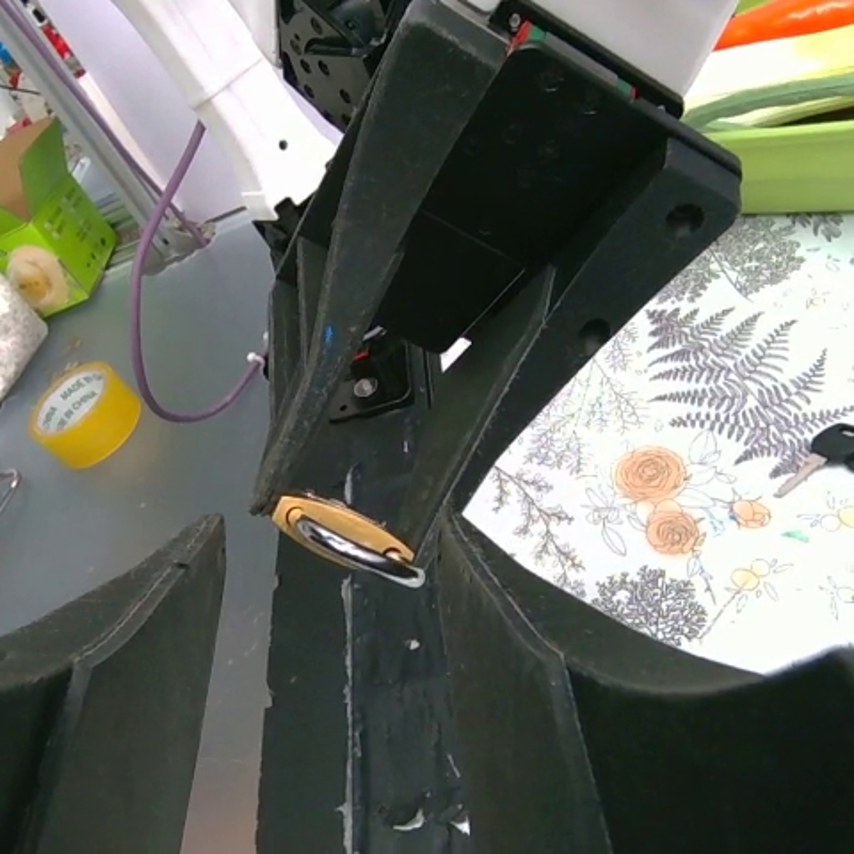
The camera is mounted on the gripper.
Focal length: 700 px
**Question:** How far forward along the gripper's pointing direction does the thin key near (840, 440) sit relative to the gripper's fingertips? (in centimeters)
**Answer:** about 15.2 centimeters

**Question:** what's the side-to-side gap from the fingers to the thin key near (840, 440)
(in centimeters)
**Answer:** 26.5 centimeters right

